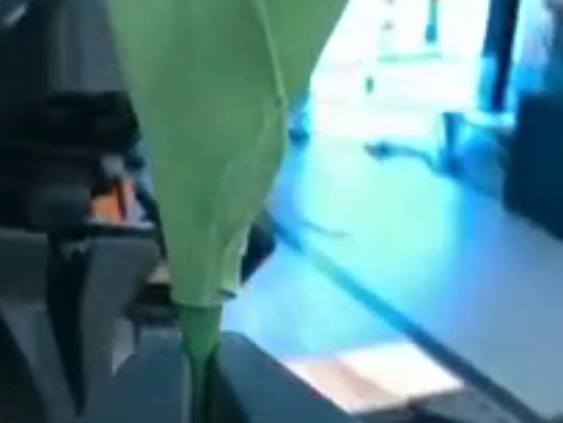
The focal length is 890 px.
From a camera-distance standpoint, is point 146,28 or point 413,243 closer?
point 146,28

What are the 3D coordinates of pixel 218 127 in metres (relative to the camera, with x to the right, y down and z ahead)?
(-0.007, -0.009, 0.099)

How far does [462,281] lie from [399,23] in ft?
7.504

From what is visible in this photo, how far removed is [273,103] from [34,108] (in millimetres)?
183

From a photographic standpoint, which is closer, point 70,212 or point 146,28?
point 146,28

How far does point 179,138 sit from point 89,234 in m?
0.188

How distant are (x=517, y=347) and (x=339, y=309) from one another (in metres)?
0.506

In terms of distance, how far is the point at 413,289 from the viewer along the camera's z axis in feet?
9.563

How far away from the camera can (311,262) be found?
3.090 metres

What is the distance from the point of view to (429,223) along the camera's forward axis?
3512 millimetres

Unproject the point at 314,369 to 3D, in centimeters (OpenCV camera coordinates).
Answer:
(2.5, 13.3, 76.1)

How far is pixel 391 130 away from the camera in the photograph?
4641 mm

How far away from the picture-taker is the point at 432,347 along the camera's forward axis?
2566 millimetres

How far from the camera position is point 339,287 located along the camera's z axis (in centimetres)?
290.8

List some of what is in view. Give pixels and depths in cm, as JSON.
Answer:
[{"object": "green stem", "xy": [190, 42], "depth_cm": 9.7}]

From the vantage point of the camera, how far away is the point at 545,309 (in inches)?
112.43

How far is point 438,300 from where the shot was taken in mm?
2839

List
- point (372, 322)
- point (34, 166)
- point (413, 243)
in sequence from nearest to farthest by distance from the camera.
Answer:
point (34, 166) < point (372, 322) < point (413, 243)
